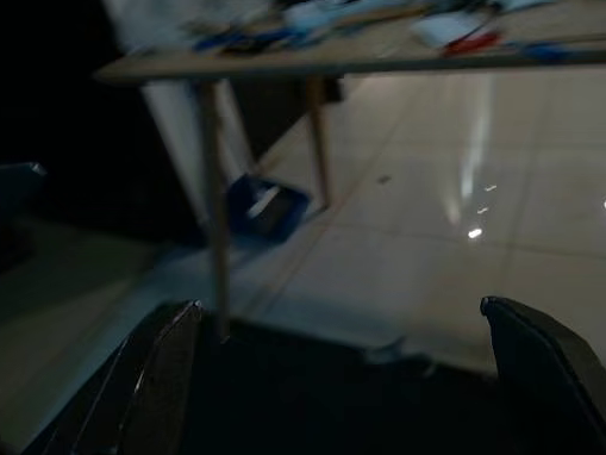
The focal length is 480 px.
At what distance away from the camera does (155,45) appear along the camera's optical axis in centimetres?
88.8

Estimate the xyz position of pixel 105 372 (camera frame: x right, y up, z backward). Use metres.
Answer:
(-0.035, -0.026, -0.085)

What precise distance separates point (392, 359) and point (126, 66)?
82.7 centimetres

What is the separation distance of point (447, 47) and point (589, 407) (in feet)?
1.87

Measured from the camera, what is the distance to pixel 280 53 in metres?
0.73

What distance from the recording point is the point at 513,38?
54.8 cm

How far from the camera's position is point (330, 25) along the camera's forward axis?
777 millimetres

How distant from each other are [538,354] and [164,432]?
0.07m

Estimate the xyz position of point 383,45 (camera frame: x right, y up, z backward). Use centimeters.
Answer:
(10.8, 24.1, -64.2)

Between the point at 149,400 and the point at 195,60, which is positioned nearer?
the point at 149,400

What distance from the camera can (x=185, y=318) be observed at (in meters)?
0.10

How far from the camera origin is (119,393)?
0.241ft

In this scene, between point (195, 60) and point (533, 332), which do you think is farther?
point (195, 60)

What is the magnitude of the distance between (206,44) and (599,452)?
88.0 centimetres

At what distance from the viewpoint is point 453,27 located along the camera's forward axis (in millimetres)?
607

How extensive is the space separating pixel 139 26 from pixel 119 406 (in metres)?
0.94

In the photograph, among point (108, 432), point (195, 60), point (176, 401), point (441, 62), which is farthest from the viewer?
point (195, 60)

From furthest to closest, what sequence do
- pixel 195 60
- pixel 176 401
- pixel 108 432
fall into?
pixel 195 60 → pixel 176 401 → pixel 108 432

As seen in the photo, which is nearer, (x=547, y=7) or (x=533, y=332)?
(x=533, y=332)

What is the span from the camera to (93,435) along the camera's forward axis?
0.224 feet

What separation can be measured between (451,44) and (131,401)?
1.935ft

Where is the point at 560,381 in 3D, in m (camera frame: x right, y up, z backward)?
(0.043, -0.026, -0.078)

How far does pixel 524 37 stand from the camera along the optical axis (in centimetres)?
54.4
